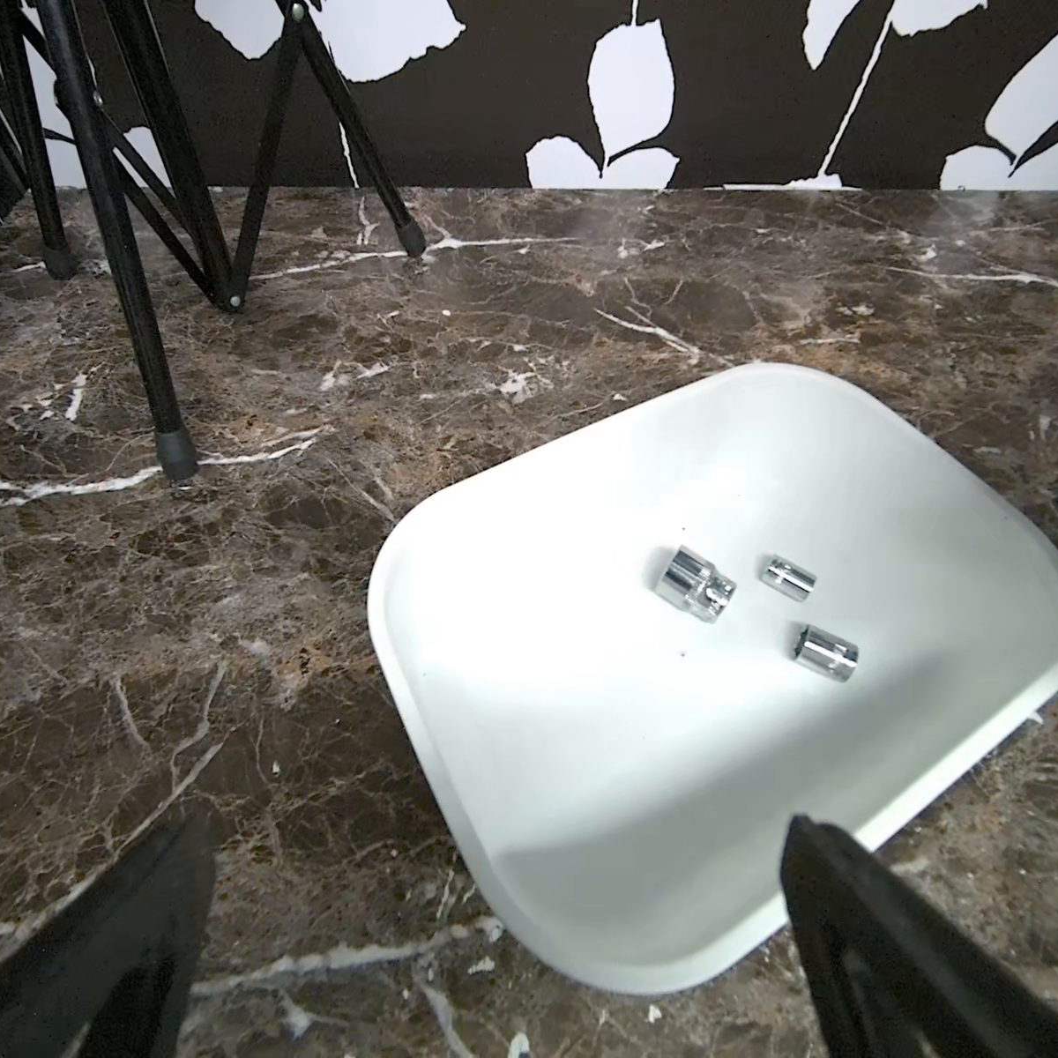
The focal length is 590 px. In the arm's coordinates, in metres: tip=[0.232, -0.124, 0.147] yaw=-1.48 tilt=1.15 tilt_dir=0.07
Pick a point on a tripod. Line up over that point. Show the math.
Tripod: pixel (216, 266)
Going straight down, the gripper lands at: (490, 914)
Offset right in the image ≈ -0.174 m
Offset up in the image ≈ 0.326 m
Image right, in the arm's axes = (cos(yaw), sin(yaw)) = (cos(-1.48), sin(-1.48)) = (0.091, -0.996)
Image up, in the arm's axes = (-sin(yaw), cos(yaw)) = (0.996, 0.091)
Move = offset right * image right + offset up * image up = -0.174 * (0.091, -0.996) + 0.326 * (0.996, 0.091) = (0.309, 0.203) m
New position = tip + move = (0.232, -0.124) + (0.309, 0.203) = (0.541, 0.079) m
Distance to move = sqrt(0.309^2 + 0.203^2) = 0.370 m
Lined up to begin with (within 0.02 m)? 0.370 >= 0.02, so no
